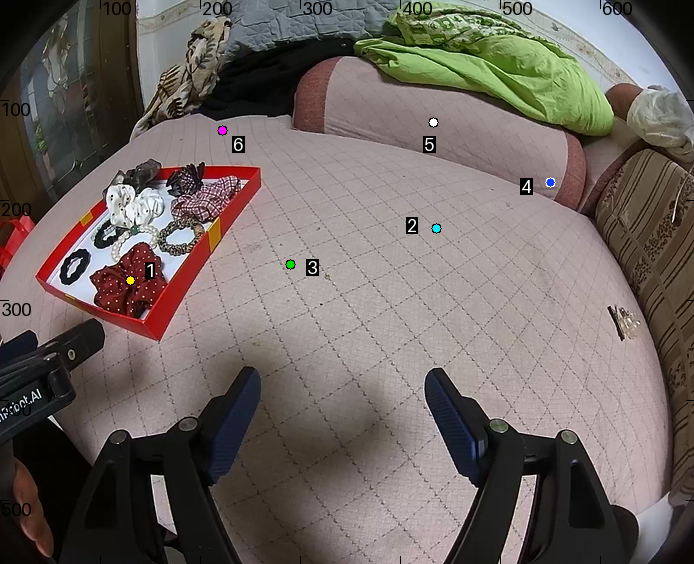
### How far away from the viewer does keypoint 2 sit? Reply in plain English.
Looking through the camera, keypoint 2 is about 0.324 meters away.

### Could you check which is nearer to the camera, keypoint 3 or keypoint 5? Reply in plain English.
In the depth comparison of keypoint 3 and keypoint 5, the closer one is keypoint 3.

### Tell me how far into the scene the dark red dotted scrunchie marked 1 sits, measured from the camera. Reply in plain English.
Measured from the camera, the dark red dotted scrunchie marked 1 is 0.191 meters away.

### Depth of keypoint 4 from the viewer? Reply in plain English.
Measured from the camera, keypoint 4 is 0.473 meters away.

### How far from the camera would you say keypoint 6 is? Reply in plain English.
From where the picture was taken, keypoint 6 is about 0.498 meters away.

